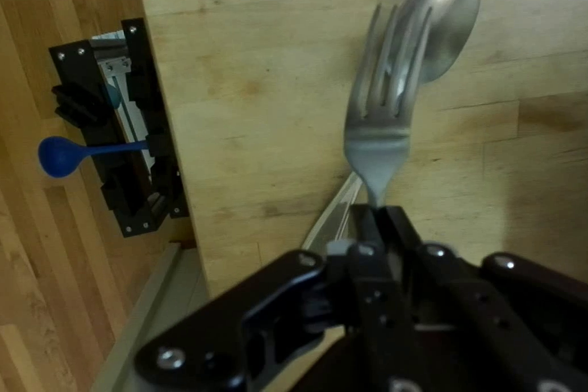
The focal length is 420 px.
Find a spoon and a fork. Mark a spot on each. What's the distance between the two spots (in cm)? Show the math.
Spoon: at (61, 154), depth ≈ 84.0 cm
Fork: at (377, 129), depth ≈ 17.0 cm
Gap across the image ≈ 51.1 cm
Depth gap = 84.0 - 17.0 = 67.0 cm
Straight-line distance = √(gap across the image² + depth gap²) = √(51.1² + 67.0²) = 84.3 cm
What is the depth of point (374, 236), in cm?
14.0
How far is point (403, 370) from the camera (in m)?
0.07
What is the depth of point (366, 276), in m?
0.11
